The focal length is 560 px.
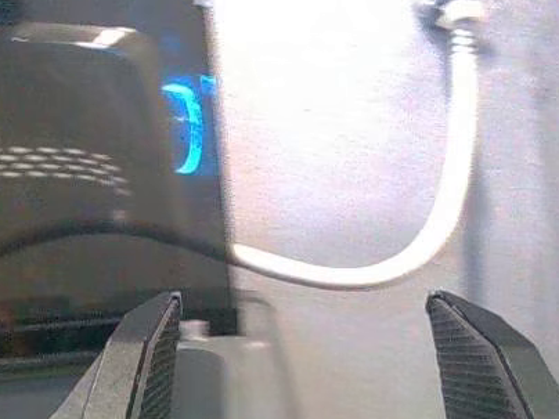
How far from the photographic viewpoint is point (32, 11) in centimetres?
38.7

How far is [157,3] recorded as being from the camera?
396 millimetres

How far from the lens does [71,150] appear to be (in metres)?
0.404

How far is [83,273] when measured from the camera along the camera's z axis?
1.359ft

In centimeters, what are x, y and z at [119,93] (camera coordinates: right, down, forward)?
(-11.6, -8.4, 40.1)

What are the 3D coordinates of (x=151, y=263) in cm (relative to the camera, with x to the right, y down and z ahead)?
(-9.7, 4.1, 41.6)

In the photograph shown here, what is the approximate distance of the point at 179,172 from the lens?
16.16 inches

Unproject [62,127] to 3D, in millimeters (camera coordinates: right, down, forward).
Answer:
(-158, -60, 401)

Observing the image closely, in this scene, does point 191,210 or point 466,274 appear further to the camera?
point 466,274

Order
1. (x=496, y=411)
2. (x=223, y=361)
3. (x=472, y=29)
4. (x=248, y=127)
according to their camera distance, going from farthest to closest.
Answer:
(x=248, y=127) → (x=472, y=29) → (x=223, y=361) → (x=496, y=411)

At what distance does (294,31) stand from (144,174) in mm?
265

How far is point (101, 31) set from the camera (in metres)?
0.394

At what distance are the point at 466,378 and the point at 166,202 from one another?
339 millimetres

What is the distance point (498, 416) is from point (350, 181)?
1.728 feet

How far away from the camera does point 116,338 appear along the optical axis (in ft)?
0.278

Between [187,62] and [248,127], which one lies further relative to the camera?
[248,127]

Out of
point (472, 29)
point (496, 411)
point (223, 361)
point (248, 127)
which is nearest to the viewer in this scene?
point (496, 411)

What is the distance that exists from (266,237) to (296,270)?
14.9cm

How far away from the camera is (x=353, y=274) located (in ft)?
1.479

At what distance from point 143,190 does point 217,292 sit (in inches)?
3.73

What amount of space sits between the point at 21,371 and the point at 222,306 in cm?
15.9

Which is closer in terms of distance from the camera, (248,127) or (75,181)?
(75,181)

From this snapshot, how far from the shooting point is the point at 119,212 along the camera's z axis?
41.1cm
